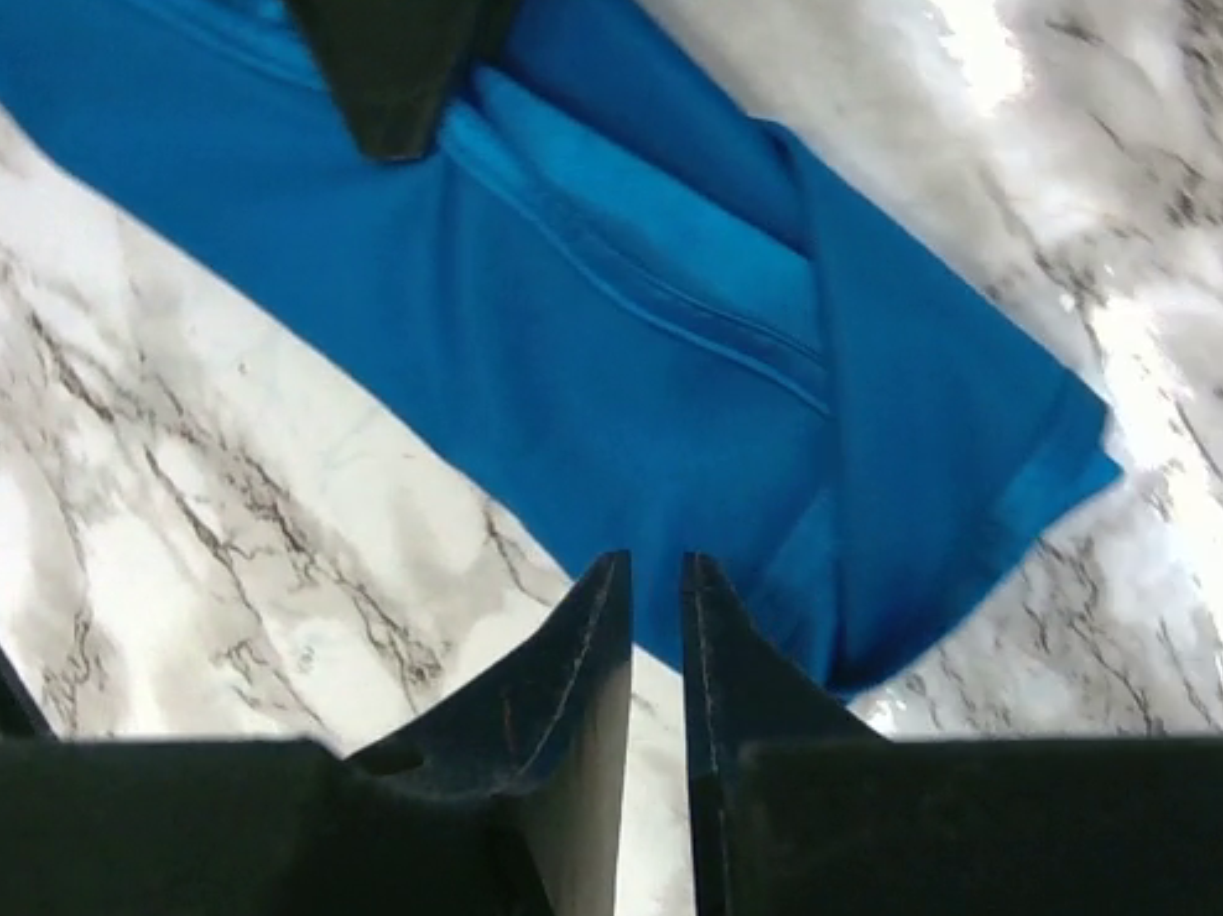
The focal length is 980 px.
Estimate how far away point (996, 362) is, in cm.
15.2
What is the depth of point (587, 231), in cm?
17.0
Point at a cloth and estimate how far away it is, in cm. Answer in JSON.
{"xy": [620, 300], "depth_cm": 17.2}
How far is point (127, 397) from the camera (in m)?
0.221
